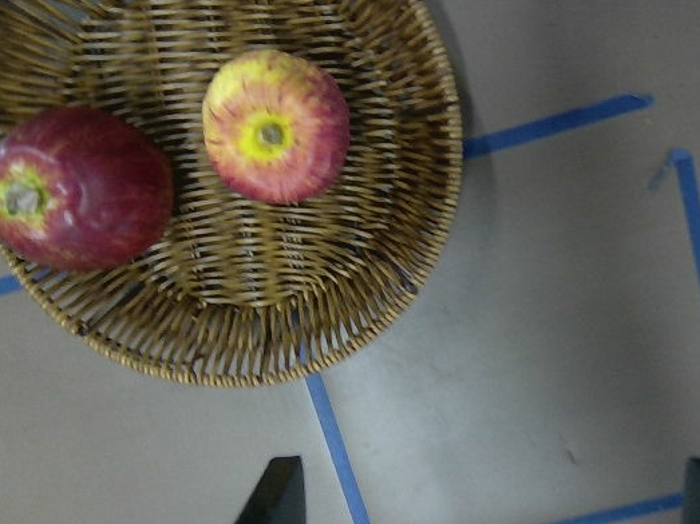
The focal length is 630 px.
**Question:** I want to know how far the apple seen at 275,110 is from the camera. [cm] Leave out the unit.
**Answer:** 29.2

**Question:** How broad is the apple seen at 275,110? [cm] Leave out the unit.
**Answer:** 6.8

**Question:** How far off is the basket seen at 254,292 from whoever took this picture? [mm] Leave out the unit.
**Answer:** 362

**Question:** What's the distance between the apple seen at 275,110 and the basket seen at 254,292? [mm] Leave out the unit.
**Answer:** 116

